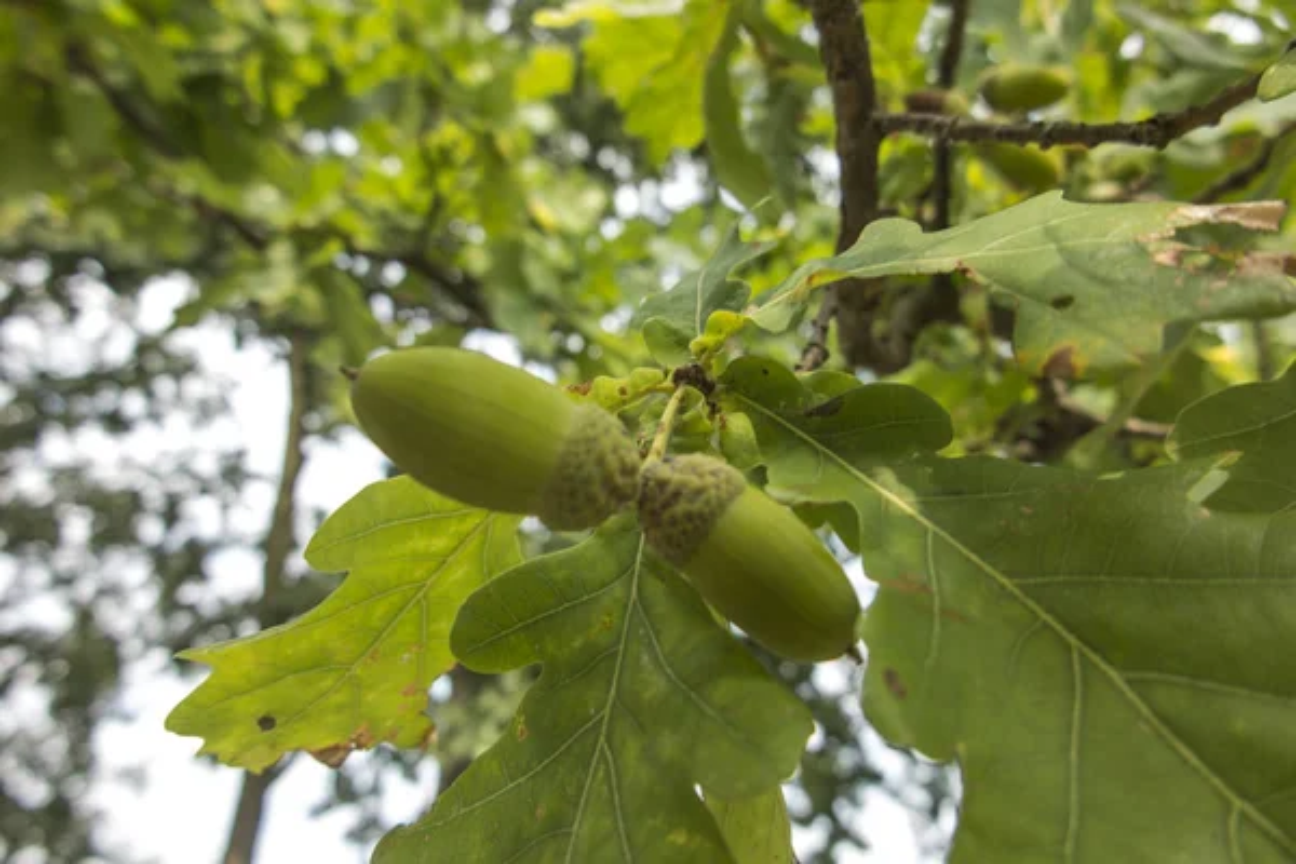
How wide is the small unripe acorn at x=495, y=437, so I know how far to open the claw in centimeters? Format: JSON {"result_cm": 1.5}
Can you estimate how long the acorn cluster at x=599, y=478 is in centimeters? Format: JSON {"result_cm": 5.7}
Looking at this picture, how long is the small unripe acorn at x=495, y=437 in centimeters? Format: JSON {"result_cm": 3.1}
